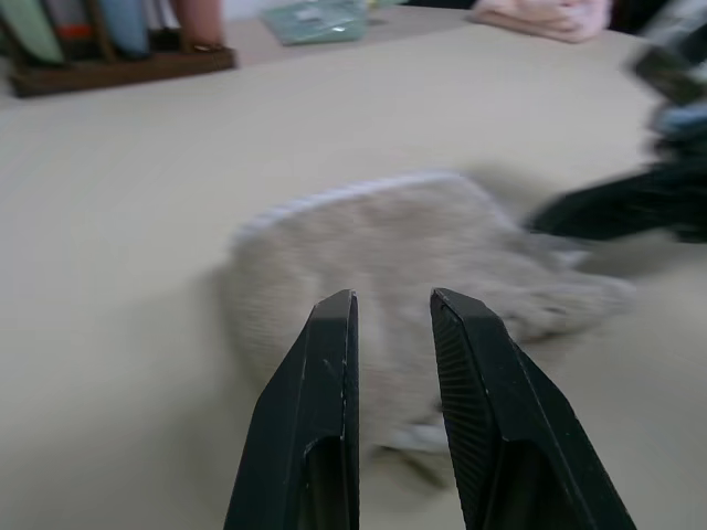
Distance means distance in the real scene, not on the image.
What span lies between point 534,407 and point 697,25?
23.1cm

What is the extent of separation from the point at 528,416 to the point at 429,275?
0.133 metres

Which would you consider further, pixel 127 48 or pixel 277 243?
pixel 127 48

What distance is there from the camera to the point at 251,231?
0.186 meters

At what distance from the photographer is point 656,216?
0.647 ft

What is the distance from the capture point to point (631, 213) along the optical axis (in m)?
0.198

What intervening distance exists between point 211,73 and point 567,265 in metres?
0.420

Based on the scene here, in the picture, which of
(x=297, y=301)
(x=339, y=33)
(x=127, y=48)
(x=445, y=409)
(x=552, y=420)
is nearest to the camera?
(x=552, y=420)

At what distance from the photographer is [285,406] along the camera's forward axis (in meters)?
0.063

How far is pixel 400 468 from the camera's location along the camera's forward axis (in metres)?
0.143

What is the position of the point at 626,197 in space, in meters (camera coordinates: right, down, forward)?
(0.124, -0.033, 0.195)

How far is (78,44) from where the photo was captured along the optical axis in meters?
0.413

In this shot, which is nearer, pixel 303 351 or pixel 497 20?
pixel 303 351

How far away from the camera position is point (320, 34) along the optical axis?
564 millimetres

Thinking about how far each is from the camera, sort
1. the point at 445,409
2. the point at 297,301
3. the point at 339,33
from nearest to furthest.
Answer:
the point at 445,409
the point at 297,301
the point at 339,33

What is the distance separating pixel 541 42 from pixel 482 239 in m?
0.567

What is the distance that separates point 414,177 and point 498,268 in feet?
0.209

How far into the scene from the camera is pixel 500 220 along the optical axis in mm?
217

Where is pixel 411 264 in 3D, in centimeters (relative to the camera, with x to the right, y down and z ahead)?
(2.6, -0.2, 19.7)

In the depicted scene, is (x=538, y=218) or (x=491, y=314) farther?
(x=538, y=218)

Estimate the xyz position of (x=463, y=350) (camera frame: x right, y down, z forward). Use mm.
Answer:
(19, 14, 73)

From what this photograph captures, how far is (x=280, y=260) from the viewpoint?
0.181m

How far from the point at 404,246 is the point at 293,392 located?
14.3 cm
